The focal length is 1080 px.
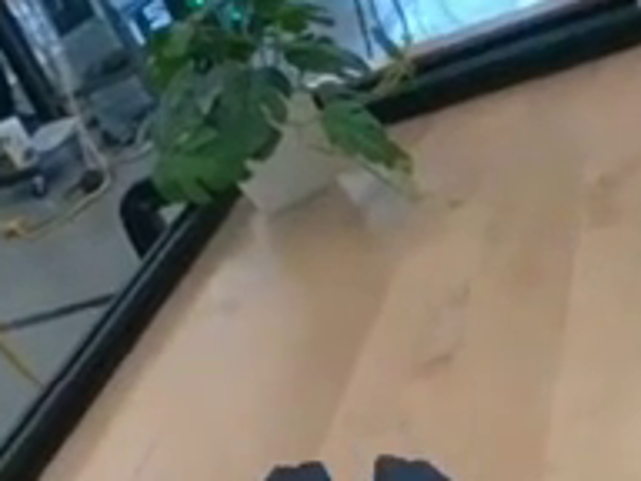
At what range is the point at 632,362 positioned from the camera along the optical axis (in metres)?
0.398

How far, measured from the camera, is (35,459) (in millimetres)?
527

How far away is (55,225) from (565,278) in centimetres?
329.4

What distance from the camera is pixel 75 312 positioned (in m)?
2.839

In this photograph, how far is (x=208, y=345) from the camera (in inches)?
22.44

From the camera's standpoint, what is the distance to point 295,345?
0.527 m

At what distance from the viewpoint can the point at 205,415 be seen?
0.504 m

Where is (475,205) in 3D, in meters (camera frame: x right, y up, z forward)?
(0.080, 0.018, 0.580)

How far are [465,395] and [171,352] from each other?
0.209 m

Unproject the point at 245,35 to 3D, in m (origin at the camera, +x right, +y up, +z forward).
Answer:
(-0.047, 0.124, 0.666)

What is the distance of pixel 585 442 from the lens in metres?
0.371

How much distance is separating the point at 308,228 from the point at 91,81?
3.533 meters

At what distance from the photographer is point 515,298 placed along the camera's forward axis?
47.5 centimetres

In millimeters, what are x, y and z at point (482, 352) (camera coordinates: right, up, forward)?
(65, -46, 448)

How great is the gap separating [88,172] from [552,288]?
3564mm

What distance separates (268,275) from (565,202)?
0.571ft

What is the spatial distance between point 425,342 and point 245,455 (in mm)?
92

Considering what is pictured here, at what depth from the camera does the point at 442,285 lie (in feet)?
1.686
